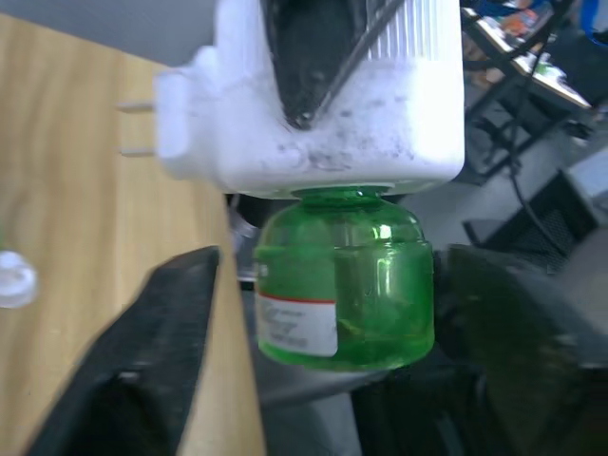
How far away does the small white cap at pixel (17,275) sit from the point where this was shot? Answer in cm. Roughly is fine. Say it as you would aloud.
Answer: twenty-six centimetres
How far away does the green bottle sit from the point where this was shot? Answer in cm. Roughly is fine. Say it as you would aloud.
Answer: eight centimetres
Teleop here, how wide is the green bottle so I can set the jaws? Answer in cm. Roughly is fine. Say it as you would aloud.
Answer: four centimetres
